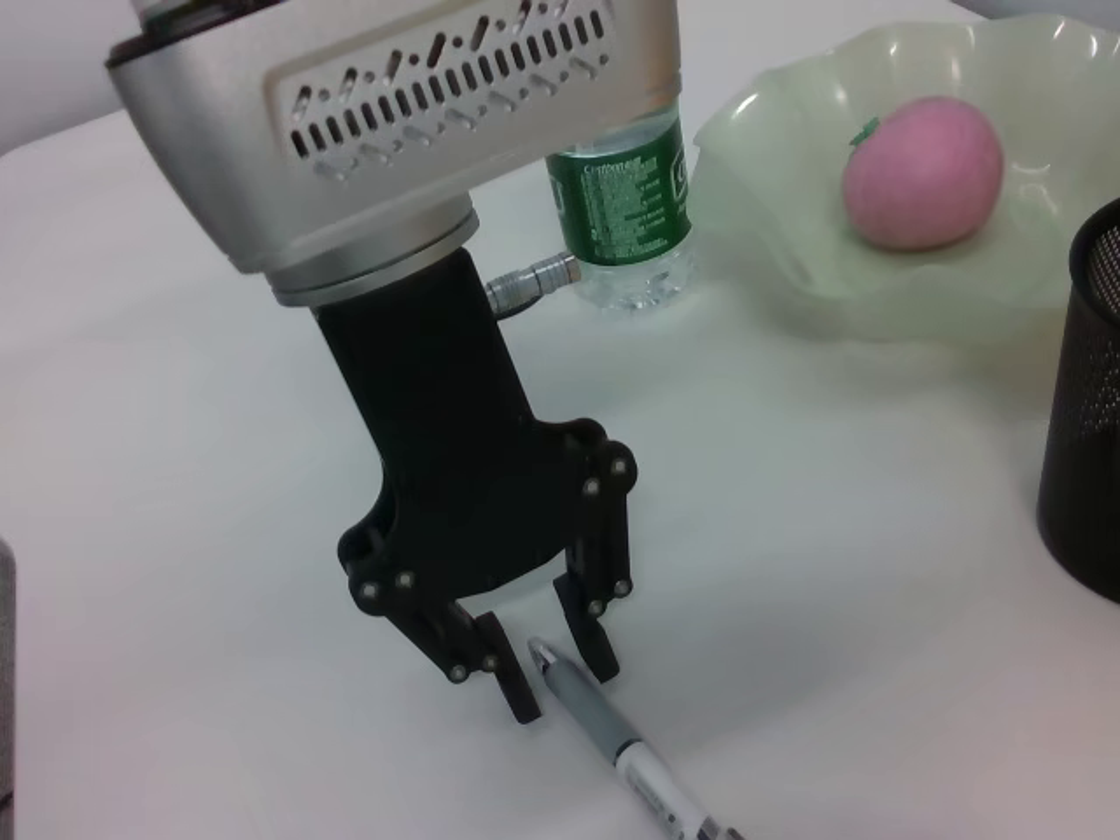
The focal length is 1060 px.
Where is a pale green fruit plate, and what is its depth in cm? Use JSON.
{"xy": [788, 228], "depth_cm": 49.2}
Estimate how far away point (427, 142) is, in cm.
19.7
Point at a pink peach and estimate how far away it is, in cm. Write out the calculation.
Pixel: (923, 172)
Edges: (924, 97), (924, 251)
Apparent span = 251 - 97 = 154 px
Physical span ≈ 6.4 cm
Depth = focal length × physical span / apparent span = 1060 × 6.4 / 154 = 44.1 cm
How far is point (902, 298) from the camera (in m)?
0.379
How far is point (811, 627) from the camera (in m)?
0.341
